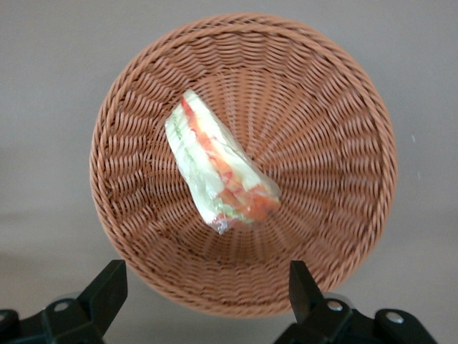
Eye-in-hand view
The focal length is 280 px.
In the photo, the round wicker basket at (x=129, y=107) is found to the left of the gripper.
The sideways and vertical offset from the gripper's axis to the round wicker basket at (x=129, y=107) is 9 cm to the left and 10 cm up.
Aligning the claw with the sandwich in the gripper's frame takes 0 cm to the right and 5 cm up.
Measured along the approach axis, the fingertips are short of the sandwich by 5 cm.
